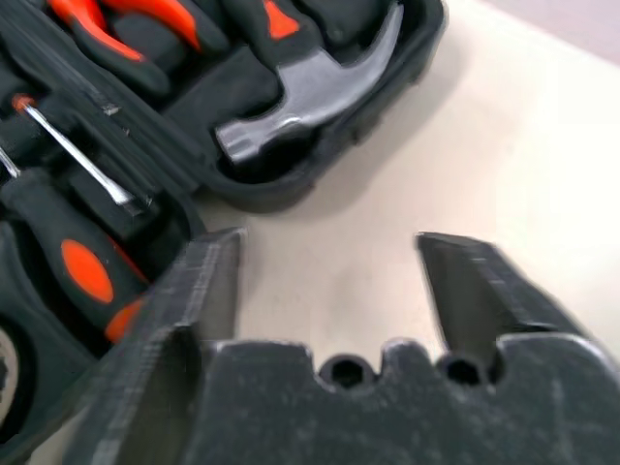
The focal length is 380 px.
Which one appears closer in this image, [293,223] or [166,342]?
[166,342]

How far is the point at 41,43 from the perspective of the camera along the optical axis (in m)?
0.17

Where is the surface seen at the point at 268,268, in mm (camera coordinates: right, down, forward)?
(-16, 17, 164)

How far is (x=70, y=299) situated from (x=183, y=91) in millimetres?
98

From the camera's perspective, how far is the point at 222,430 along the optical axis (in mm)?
49

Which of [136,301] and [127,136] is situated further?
[127,136]

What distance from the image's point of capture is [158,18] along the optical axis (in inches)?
7.07

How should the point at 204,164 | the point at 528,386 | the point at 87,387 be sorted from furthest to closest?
the point at 204,164 > the point at 87,387 > the point at 528,386

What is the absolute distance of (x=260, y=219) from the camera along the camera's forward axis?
173mm

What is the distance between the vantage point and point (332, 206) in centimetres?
17.2

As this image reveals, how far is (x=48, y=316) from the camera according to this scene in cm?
13.6

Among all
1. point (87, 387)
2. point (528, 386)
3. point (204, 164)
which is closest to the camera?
point (528, 386)

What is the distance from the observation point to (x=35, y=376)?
129mm

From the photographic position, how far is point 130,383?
0.06m

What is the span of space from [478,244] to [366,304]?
0.247ft

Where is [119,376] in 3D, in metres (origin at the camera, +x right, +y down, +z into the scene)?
(-0.031, 0.025, 0.064)

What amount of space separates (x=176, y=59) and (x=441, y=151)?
130 mm

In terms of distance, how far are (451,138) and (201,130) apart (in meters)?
0.11

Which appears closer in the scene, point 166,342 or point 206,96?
point 166,342

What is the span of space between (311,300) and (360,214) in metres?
0.04

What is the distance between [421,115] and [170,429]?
6.70 inches

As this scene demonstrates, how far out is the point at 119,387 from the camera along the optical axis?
0.202 feet

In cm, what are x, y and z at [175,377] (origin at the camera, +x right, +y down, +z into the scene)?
(-2.4, 2.8, 7.0)
